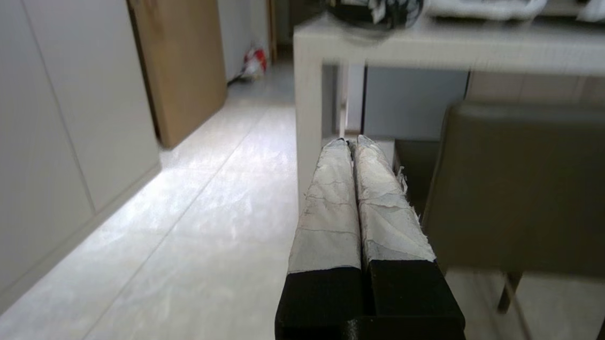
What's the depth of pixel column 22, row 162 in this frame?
about 119.1 centimeters
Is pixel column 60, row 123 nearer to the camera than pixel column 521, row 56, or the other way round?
pixel column 521, row 56
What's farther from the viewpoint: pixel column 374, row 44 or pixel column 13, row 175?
pixel column 13, row 175
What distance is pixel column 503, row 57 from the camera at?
about 44.9 centimeters
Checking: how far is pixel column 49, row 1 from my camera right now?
about 127.1 centimeters
